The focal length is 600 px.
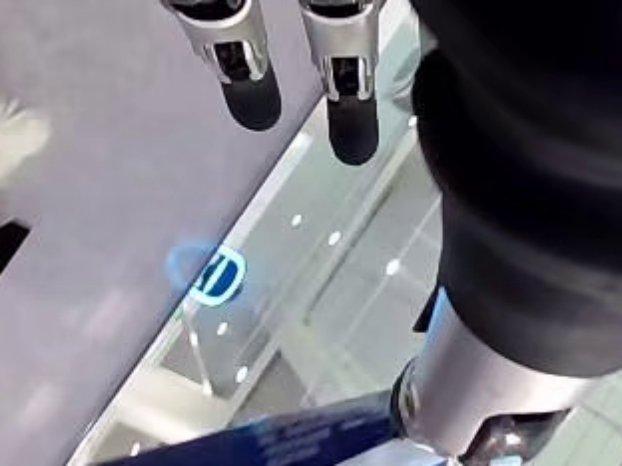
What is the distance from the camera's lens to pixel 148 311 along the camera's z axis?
58.3 centimetres

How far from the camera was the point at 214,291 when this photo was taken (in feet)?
1.944

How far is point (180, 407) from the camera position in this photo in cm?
60.9

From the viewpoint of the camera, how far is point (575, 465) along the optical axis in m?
0.739

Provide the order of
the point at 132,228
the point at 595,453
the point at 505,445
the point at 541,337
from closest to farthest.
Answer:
the point at 541,337, the point at 505,445, the point at 132,228, the point at 595,453

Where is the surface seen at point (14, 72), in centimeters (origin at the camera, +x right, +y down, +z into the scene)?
(-22.1, -12.3, 51.6)

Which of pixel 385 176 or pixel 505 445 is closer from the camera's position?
pixel 505 445

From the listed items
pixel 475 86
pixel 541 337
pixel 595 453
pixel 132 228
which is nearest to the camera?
pixel 475 86

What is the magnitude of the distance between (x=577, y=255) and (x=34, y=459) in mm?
605

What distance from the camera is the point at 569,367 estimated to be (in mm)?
110

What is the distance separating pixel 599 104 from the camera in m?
0.061

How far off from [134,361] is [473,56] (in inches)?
22.22

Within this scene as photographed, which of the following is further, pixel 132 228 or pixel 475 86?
pixel 132 228

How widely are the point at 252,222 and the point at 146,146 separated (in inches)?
4.36

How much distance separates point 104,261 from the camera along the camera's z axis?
0.564 metres

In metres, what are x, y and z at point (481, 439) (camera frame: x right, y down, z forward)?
(0.044, 0.054, 0.152)

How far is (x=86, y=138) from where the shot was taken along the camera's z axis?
540mm

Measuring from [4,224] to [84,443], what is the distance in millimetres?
207

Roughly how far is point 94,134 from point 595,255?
20.38 inches

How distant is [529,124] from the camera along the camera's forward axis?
69 mm

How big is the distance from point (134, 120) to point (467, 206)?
19.69 inches

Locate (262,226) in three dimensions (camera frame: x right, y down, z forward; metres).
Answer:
(-0.044, -0.006, 0.591)

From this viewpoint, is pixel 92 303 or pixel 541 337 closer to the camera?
pixel 541 337
